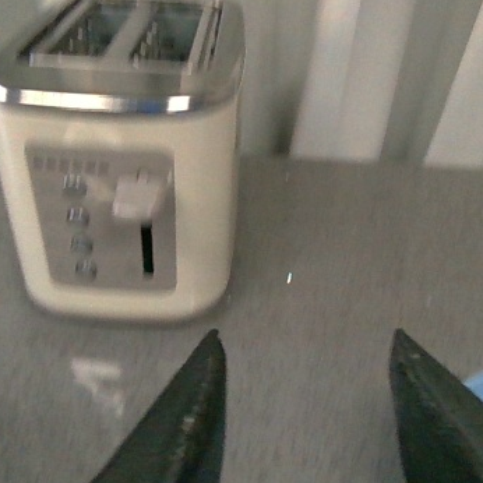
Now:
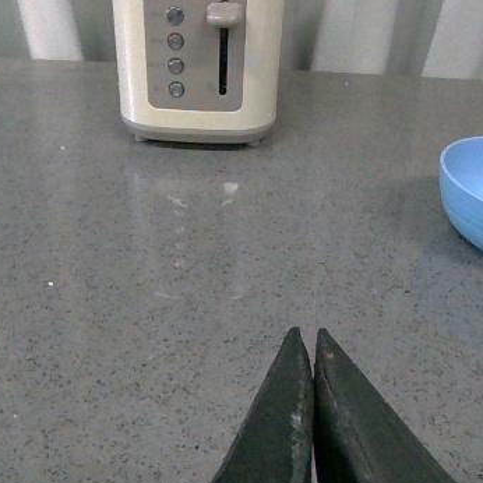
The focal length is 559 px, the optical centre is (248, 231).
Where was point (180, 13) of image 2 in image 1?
[81, 185]
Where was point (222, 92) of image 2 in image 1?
[148, 276]
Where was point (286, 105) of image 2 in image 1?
[253, 223]
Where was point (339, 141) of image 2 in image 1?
[314, 301]
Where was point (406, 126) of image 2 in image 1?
[402, 264]
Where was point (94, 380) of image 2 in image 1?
out of view
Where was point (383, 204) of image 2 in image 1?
[363, 449]
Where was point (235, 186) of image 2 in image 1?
hidden
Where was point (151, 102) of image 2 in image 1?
[54, 282]
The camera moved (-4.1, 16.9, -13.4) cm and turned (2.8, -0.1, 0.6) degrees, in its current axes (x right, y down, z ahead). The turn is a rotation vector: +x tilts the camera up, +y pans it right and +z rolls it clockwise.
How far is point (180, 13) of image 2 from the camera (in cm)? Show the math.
Same point in image 1: (81, 185)
Lens distortion: small
Corrected for the turn = (81, 185) rotated by (-2.8, 0.1, -0.6) degrees = (82, 214)
Shift in y = 214 − 13 = 201 px
Pixels from centre = 214 − 231 = -17 px
Depth = (focal length × move down − pixels from centre × move ahead) / shift = (559 × 16.9 − (-17) × (-13.4)) / 201 = (9447.1 − 227.8) / 201 = 9219.3 / 201 = 45.9 cm
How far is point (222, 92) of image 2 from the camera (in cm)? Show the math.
Same point in image 1: (148, 276)
Lens distortion: small
Corrected for the turn = (148, 276) rotated by (-2.8, 0.1, -0.6) degrees = (149, 305)
Shift in y = 305 − 92 = 213 px
Pixels from centre = 305 − 231 = 74 px
Depth = (focal length × move down − pixels from centre × move ahead) / shift = (559 × 16.9 − 74 × (-13.4)) / 213 = (9447.1 − (-991.6)) / 213 = 10438.7 / 213 = 49.0 cm
